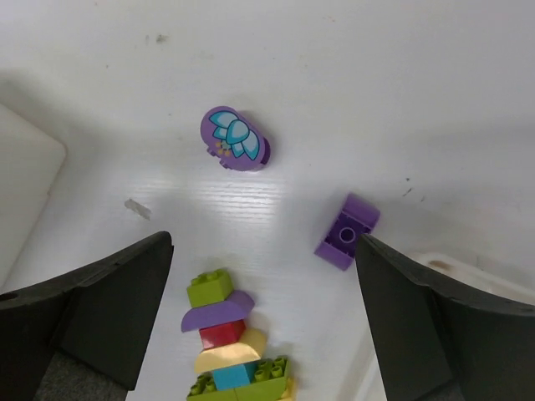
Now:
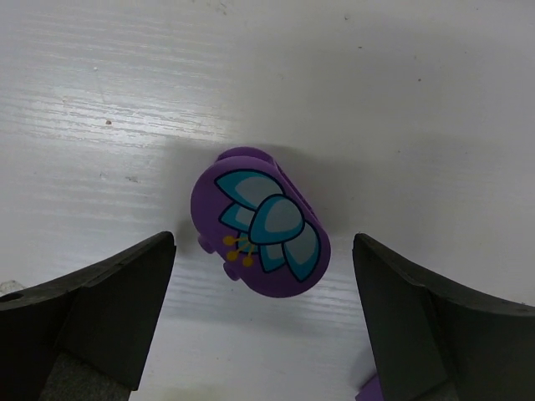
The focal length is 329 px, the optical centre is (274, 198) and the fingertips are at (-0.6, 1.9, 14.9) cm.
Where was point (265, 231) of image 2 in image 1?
[233, 137]
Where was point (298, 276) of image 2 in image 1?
[251, 157]
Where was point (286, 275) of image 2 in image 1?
[246, 158]
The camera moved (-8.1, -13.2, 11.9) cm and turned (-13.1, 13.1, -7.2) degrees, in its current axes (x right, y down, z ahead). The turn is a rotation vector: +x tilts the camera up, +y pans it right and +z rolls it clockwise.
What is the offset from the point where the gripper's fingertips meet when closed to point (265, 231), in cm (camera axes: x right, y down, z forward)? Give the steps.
Match in image 1: (233, 137)
Lens distortion: small
Corrected for the turn = (233, 137) rotated by (13.1, -13.1, 7.2) degrees = (161, 37)
Parallax in y = 37 - 231 = -194 px
Pixels from centre = 37 - 198 = -161 px
Depth = (focal length * move down - pixels from centre * move ahead) / parallax = (329 * (-13.2) - (-161) * 11.9) / (-194) = (-4342.8 - (-1915.9)) / (-194) = -2426.9 / (-194) = 12.5 cm
Right of the camera = (x - centre x) * depth / focal length = (265 - 274) * 12.5 / 329 = -0.3 cm
Down from the camera = (y - centre y) * depth / focal length = (231 - 198) * 12.5 / 329 = 1.3 cm
From the fingertips = (right, down, depth) - fingertips = (-0.3, 1.3, 12.5) - (-0.6, 1.9, 14.9) = (0.3, -0.6, -2.4) cm
Between the fingers? no
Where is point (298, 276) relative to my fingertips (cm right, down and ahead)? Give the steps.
Match in image 1: (251, 157)
Lens distortion: small
Corrected for the turn = (251, 157) rotated by (13.1, -13.1, 7.2) degrees = (180, 65)
Parallax in y = 65 - 276 = -211 px
Pixels from centre = 65 - 198 = -133 px
Depth = (focal length * move down - pixels from centre * move ahead) / parallax = (329 * (-13.2) - (-133) * 11.9) / (-211) = (-4342.8 - (-1582.7)) / (-211) = -2760.1 / (-211) = 13.1 cm
Right of the camera = (x - centre x) * depth / focal length = (298 - 274) * 13.1 / 329 = 1.0 cm
Down from the camera = (y - centre y) * depth / focal length = (276 - 198) * 13.1 / 329 = 3.1 cm
From the fingertips = (right, down, depth) - fingertips = (1.0, 3.1, 13.1) - (-0.6, 1.9, 14.9) = (1.6, 1.2, -1.8) cm
Between the fingers? yes
